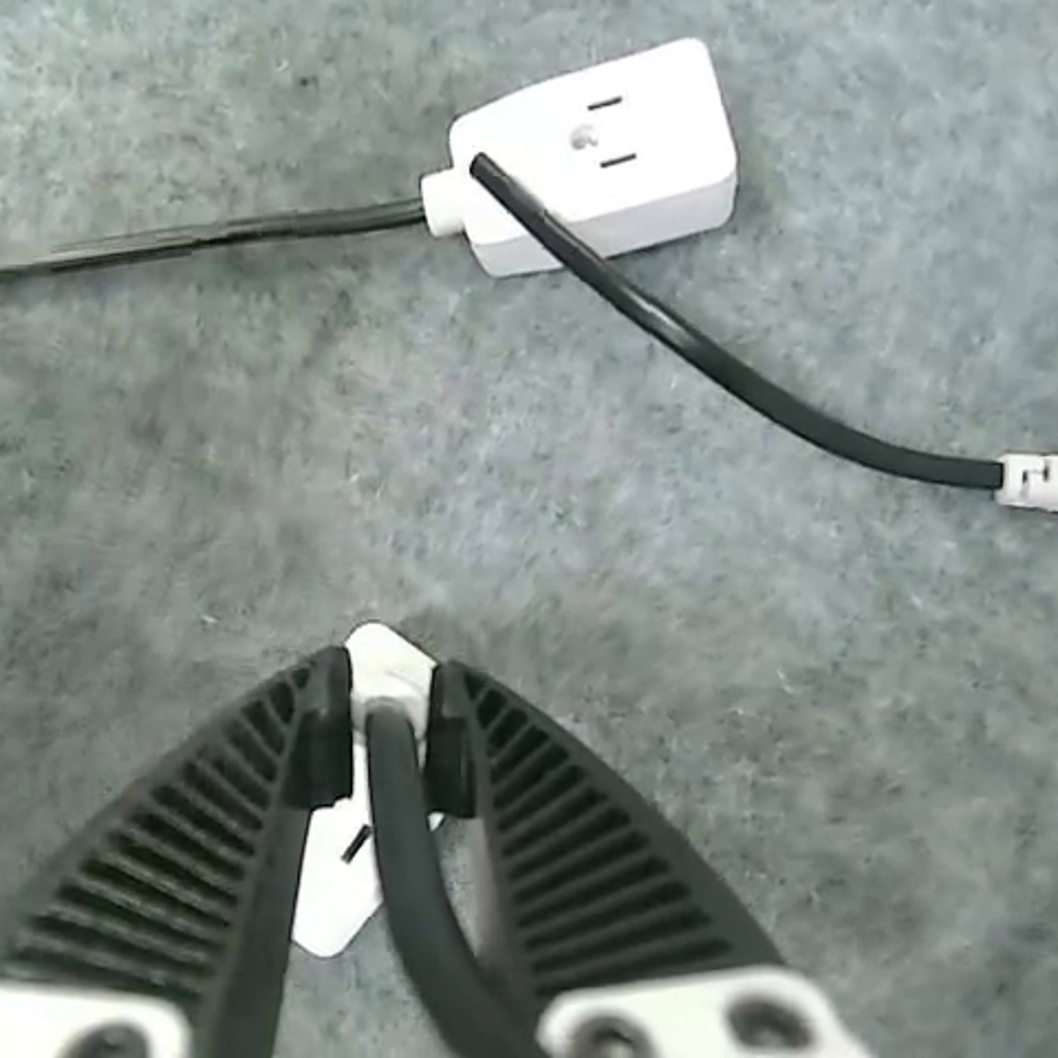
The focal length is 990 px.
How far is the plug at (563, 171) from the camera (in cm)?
17.7
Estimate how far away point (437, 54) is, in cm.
21.0
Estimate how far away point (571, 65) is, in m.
0.209
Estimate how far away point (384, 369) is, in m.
0.196
